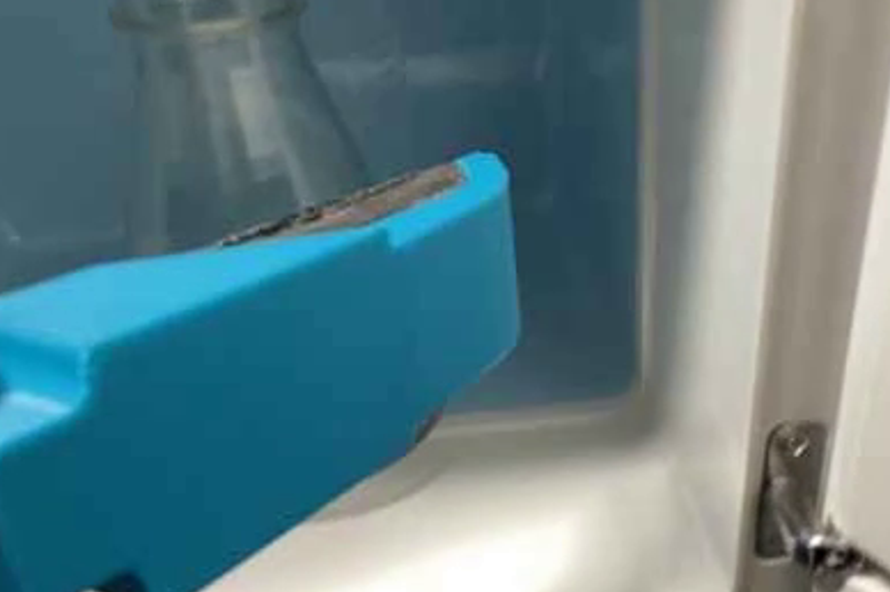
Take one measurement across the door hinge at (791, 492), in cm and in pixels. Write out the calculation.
Actual size ≈ 2.8 cm
Endpoints: (773, 432), (818, 577)
Size in the image = √((818 - 773)² + (577 - 432)²) = 152 px
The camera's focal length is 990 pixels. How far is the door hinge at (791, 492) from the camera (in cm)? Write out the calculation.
Distance from the camera = focal length × actual size / size in the image = 990 × 2.8 / 152 = 18.2 cm
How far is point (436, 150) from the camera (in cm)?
34.9
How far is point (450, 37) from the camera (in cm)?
32.9
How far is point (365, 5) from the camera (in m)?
0.320
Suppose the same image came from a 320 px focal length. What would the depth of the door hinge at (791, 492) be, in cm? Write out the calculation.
Distance from the camera = focal length × actual size / size in the image = 320 × 2.8 / 152 = 5.9 cm
